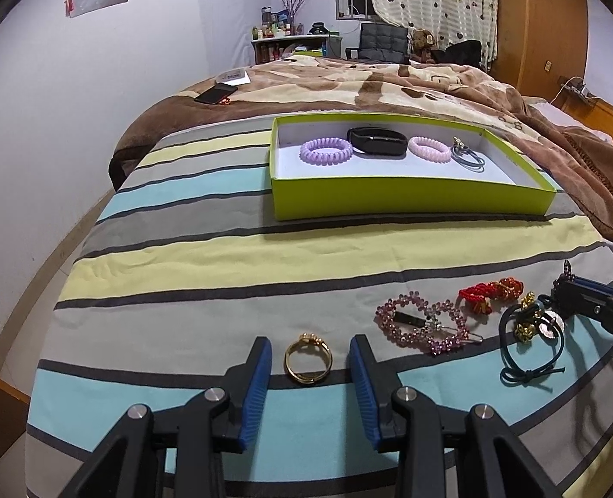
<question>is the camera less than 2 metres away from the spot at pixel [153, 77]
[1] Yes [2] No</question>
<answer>1</answer>
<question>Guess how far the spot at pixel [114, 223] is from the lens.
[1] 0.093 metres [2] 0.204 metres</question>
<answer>2</answer>
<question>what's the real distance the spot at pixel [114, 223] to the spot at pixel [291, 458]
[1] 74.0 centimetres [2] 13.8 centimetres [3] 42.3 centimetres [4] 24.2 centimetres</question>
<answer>4</answer>
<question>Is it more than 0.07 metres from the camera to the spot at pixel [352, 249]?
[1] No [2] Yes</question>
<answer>2</answer>
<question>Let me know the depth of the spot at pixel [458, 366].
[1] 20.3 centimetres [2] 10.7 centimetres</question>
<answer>2</answer>
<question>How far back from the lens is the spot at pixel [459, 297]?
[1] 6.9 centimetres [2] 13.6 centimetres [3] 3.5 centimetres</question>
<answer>2</answer>
